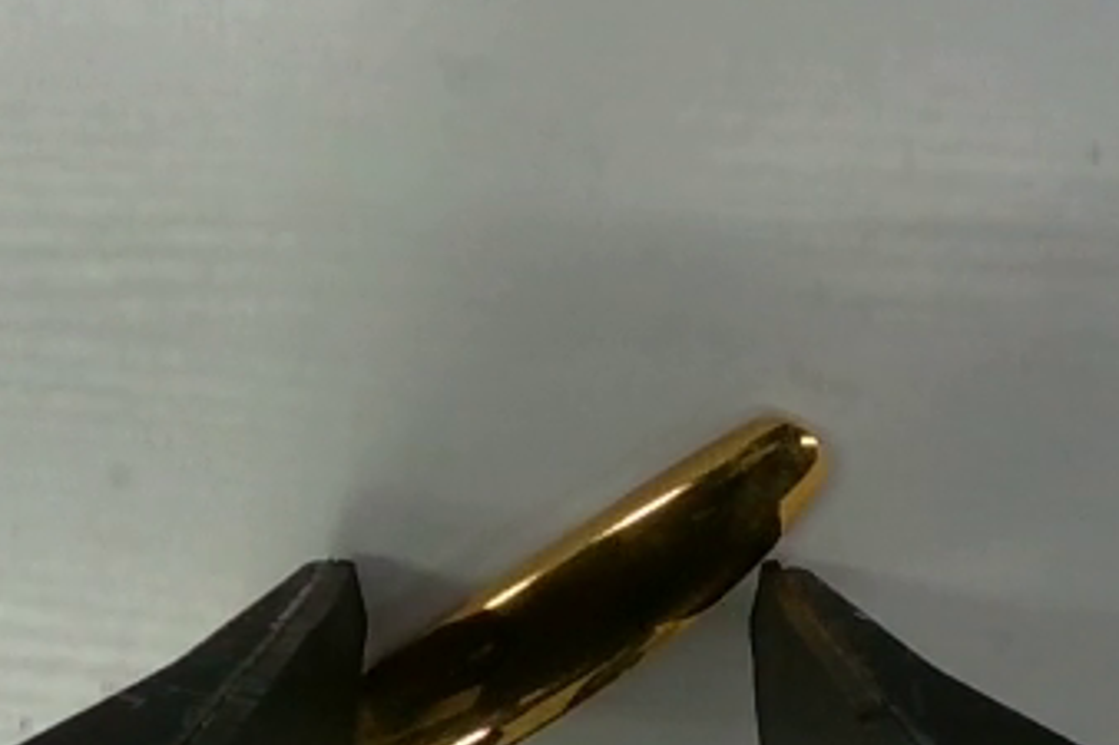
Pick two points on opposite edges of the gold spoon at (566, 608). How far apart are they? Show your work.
True size ≈ 1.7 cm
Edges: (531, 557), (613, 677)
Size in the image = √((613 − 531)² + (677 − 557)²) = 145 px
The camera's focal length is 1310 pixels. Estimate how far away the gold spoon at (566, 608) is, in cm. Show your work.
Distance = focal length × true size / size in the image = 1310 × 1.7 / 145 = 15.4 cm
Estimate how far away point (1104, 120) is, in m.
0.138
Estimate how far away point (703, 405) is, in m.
0.146
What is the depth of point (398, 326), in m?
0.144
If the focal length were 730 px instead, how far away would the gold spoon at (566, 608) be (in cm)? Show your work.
Distance = focal length × true size / size in the image = 730 × 1.7 / 145 = 8.6 cm
